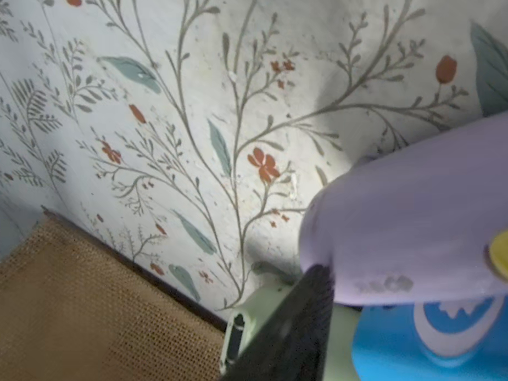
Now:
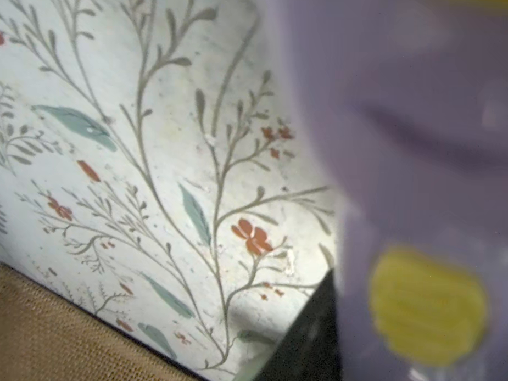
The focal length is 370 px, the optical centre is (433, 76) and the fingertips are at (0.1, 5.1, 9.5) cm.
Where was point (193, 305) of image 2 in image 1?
[215, 240]
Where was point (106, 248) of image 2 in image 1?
[146, 189]
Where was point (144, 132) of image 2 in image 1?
[182, 74]
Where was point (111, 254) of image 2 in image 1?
[150, 194]
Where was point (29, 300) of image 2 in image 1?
[74, 249]
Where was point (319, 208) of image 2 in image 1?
[314, 132]
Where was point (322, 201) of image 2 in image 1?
[316, 125]
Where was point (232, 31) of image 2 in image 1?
out of view
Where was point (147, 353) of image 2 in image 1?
[171, 299]
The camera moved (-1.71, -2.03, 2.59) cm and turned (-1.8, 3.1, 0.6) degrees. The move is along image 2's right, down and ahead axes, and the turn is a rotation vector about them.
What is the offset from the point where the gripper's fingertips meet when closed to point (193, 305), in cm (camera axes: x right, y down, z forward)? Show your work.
Same point in image 1: (215, 240)
Lens distortion: small
Without the rotation = (215, 240) rotated by (1.8, -3.1, -0.6) degrees = (192, 234)
Disparity in y = 234 - 305 = -71 px
Pixels from centre = 234 - 76 = 158 px
Depth = (focal length × move down - pixels from centre × move ahead) / disparity = (370 × (-2.03) - 158 × 2.59) / (-71) = (-751.1 - 409.22) / (-71) = -1160.32 / (-71) = 16.3 cm
Right of the camera ≈ -10.6 cm
Down from the camera ≈ 9.4 cm
From the fingertips = (right, down, depth) - fingertips = (-10.6, 9.4, 16.3) - (0.1, 5.1, 9.5) = (-10.7, 4.3, 6.8) cm
Between the fingers? no
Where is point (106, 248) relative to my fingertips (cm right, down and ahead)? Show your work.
Same point in image 1: (146, 189)
Lens distortion: small
Without the rotation = (146, 189) rotated by (1.8, -3.1, -0.6) degrees = (117, 184)
Disparity in y = 184 - 248 = -64 px
Pixels from centre = 184 - 76 = 108 px
Depth = (focal length × move down - pixels from centre × move ahead) / disparity = (370 × (-2.03) - 108 × 2.59) / (-64) = (-751.1 - 279.72) / (-64) = -1030.82 / (-64) = 16.1 cm
Right of the camera ≈ -14.2 cm
Down from the camera ≈ 7.0 cm
From the fingertips = (right, down, depth) - fingertips = (-14.2, 7.0, 16.1) - (0.1, 5.1, 9.5) = (-14.3, 1.9, 6.6) cm
Between the fingers? no
